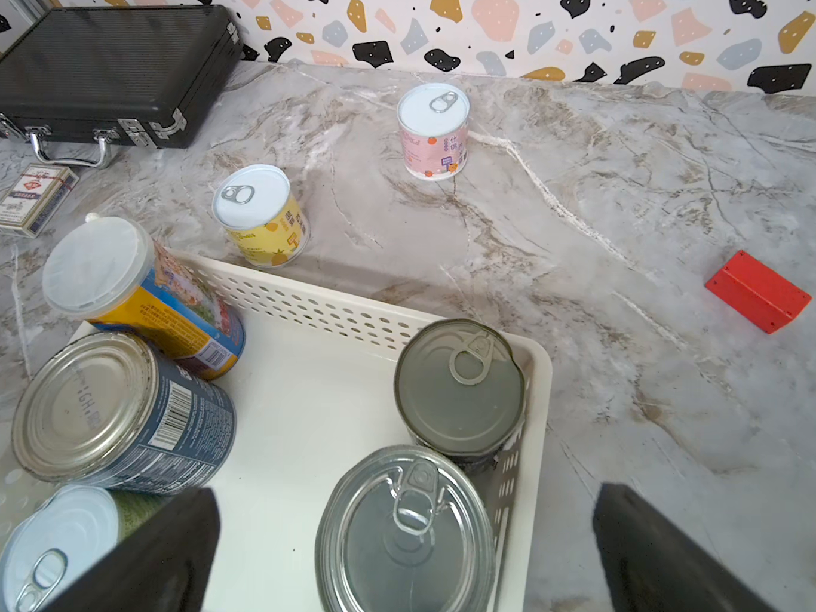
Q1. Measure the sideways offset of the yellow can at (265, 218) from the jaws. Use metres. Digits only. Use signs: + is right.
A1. -0.133

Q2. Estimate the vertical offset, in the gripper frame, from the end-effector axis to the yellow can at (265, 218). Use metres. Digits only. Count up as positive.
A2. -0.032

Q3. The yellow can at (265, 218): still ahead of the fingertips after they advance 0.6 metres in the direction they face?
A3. Nope

